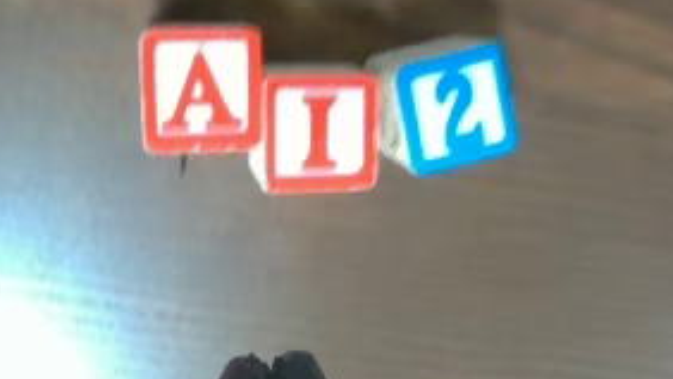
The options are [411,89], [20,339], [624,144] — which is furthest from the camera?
[624,144]

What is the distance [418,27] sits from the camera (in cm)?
22.9

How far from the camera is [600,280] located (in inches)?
10.33

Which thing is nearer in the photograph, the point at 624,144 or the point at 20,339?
the point at 20,339

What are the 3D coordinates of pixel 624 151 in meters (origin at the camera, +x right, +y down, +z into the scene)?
(0.090, -0.012, 0.253)

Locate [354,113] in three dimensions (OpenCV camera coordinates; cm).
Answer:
(0.4, -2.0, 19.9)

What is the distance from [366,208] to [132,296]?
0.245 feet

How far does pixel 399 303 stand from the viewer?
9.77 inches

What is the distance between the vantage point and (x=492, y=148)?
0.209m

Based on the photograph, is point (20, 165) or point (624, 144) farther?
point (624, 144)

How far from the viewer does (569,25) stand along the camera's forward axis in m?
0.239

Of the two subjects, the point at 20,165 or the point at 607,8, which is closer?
the point at 20,165

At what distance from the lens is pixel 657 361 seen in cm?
27.4

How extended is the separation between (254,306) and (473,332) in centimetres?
7.2

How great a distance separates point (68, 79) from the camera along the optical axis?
20.9cm

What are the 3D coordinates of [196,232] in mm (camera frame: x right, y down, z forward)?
(-42, 13, 228)

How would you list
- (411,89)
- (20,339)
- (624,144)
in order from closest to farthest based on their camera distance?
(411,89)
(20,339)
(624,144)

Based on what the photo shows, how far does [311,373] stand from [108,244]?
150 millimetres

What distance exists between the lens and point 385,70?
8.09 inches

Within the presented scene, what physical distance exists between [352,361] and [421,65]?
100 mm

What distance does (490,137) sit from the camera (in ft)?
0.685

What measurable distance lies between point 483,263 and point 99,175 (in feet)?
0.399

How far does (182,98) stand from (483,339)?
13.0 centimetres
